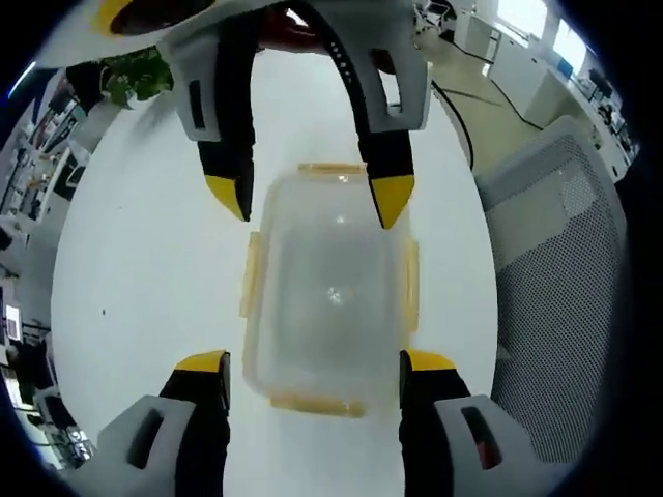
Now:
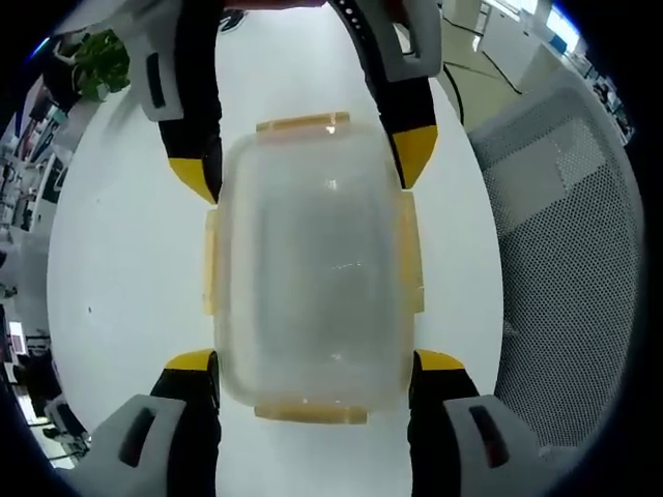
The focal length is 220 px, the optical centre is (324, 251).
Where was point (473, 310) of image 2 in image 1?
[465, 328]
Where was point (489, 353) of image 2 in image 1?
[476, 366]
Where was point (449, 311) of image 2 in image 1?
[444, 327]
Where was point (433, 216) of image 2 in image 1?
[437, 248]
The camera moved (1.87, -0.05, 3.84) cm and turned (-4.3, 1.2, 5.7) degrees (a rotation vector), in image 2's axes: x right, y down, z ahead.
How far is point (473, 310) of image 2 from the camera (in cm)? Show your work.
Same point in image 1: (465, 328)
Lens distortion: too large to triangulate
Depth by eye ≈ 15.9 cm
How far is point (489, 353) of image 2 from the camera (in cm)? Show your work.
Same point in image 1: (476, 366)
Lens distortion: too large to triangulate
Depth by eye ≈ 14.8 cm
